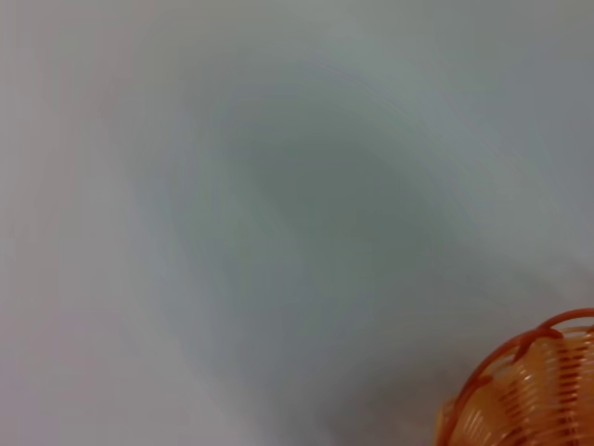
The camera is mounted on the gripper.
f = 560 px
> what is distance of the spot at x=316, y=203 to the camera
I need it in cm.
Depth: 26.3 cm.
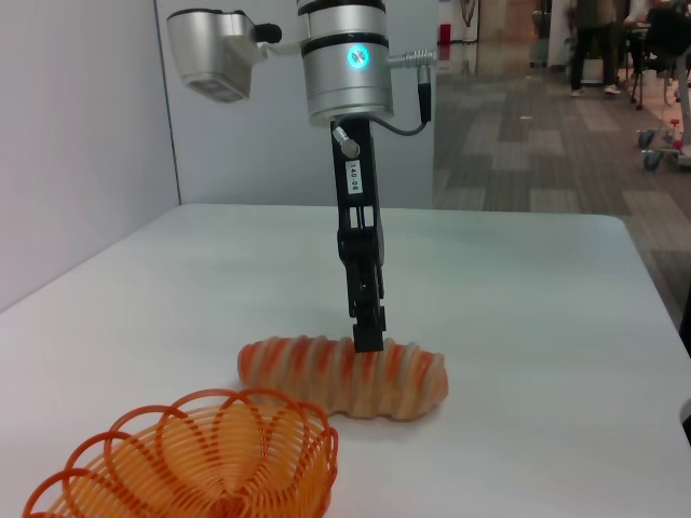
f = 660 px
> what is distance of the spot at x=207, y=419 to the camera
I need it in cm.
Depth: 37.5 cm.
